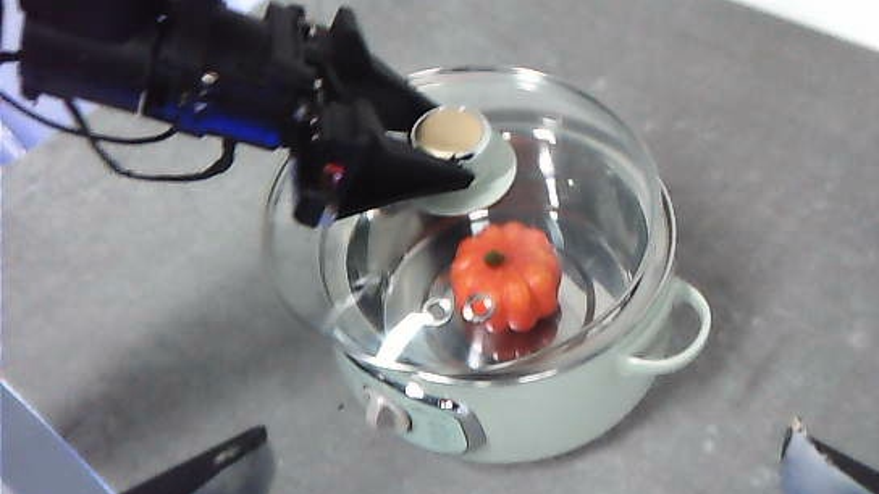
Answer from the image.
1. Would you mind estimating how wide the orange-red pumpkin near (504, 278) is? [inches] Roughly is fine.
3 in
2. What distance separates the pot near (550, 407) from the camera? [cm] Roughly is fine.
45 cm
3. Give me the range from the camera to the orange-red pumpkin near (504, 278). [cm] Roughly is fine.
49 cm
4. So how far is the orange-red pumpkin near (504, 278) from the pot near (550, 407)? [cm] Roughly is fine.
10 cm
